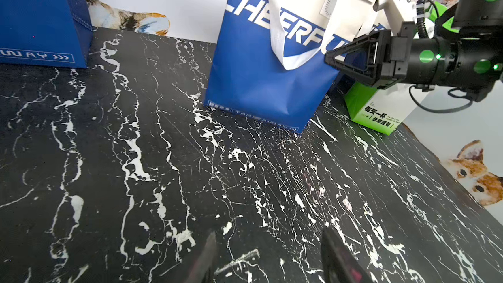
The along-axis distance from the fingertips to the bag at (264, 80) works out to 25.2 cm.
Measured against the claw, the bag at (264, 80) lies left.
